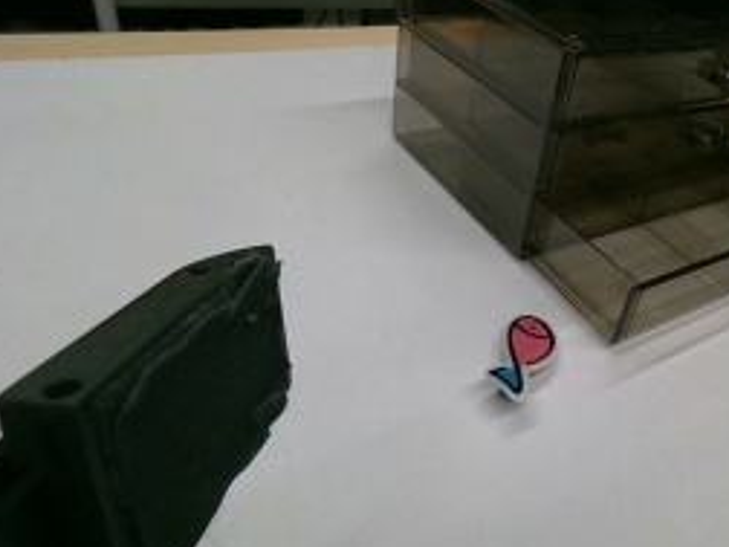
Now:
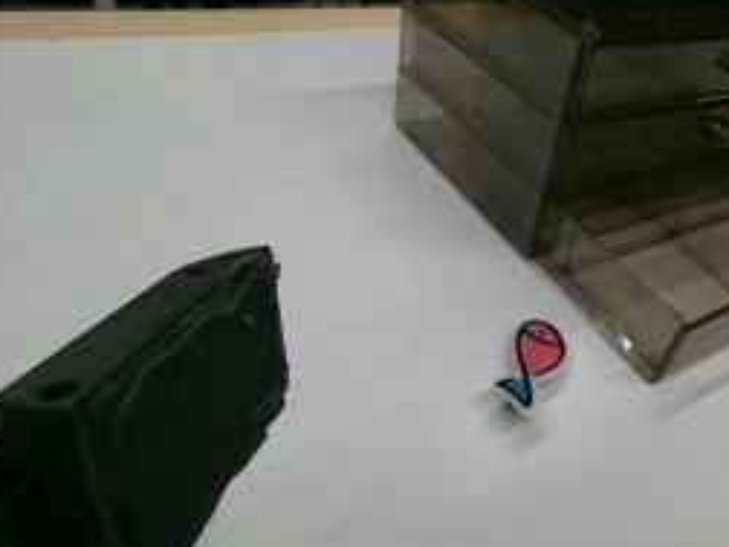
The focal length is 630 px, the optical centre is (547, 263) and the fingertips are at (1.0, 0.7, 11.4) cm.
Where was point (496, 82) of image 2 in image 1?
[488, 94]
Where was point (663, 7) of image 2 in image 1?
[647, 21]
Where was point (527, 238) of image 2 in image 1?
[519, 240]
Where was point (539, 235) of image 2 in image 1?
[530, 237]
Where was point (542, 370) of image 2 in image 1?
[532, 361]
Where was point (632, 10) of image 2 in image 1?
[617, 23]
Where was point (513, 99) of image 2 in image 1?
[504, 109]
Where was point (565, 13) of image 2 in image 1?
[551, 26]
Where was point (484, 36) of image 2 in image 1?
[477, 50]
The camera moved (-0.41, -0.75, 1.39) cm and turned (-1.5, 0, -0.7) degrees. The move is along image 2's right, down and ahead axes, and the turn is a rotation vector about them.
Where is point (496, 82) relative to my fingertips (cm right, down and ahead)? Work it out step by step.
In image 1: (488, 94)
Lens distortion: small
With the camera's turn undone = (488, 94) rotated by (1.5, 0, 0.7) degrees = (490, 75)
Shift in y = 75 - 82 = -7 px, too small to triangulate
Estimated depth ≈ 27.4 cm
Right of the camera = (x - centre x) · depth / focal length = (496 - 547) · 27.4 / 630 = -2.2 cm
Down from the camera = (y - centre y) · depth / focal length = (82 - 263) · 27.4 / 630 = -7.9 cm
Offset = (right, down, depth) - fingertips = (-2.2, -7.9, 27.4) - (1.0, 0.7, 11.4) = (-3.2, -8.6, 16.0) cm
Between the fingers? no
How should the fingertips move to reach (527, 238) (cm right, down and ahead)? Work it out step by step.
In image 1: (519, 240)
Lens distortion: small
With the camera's turn undone = (519, 240) rotated by (1.5, 0, 0.7) degrees = (519, 223)
Shift in y = 223 - 238 = -15 px
Pixels from centre = 223 - 263 = -40 px
Depth = (focal length · move down - pixels from centre · move ahead) / shift = (630 · (-0.75) - (-40) · 1.39) / (-15) = (-472.5 - (-55.6)) / (-15) = -416.9 / (-15) = 27.8 cm
Right of the camera = (x - centre x) · depth / focal length = (527 - 547) · 27.8 / 630 = -0.9 cm
Down from the camera = (y - centre y) · depth / focal length = (238 - 263) · 27.8 / 630 = -1.1 cm
Offset = (right, down, depth) - fingertips = (-0.9, -1.1, 27.8) - (1.0, 0.7, 11.4) = (-1.9, -1.8, 16.4) cm
Between the fingers? no
